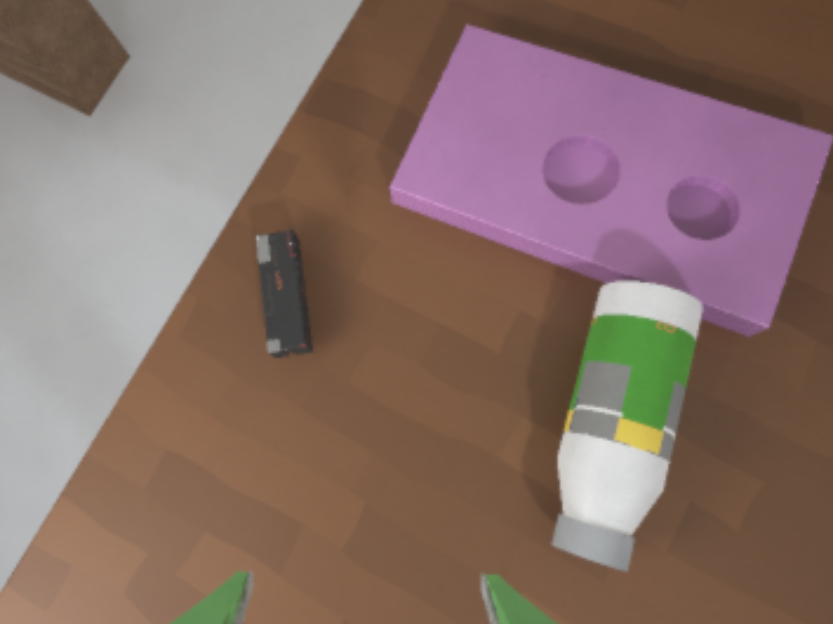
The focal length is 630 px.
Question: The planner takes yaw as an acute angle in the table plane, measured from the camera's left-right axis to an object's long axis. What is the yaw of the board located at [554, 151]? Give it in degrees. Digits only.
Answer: 24

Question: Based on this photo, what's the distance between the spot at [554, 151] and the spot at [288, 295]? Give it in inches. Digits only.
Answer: 5.9

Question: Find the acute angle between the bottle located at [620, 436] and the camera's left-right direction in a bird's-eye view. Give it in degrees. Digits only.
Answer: 73

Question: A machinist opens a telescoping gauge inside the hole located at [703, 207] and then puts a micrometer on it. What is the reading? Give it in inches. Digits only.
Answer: 1.2

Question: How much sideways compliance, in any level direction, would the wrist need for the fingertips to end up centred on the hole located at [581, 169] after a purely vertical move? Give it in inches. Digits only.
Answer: 7.5

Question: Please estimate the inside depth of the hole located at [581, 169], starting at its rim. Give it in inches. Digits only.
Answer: 0.4

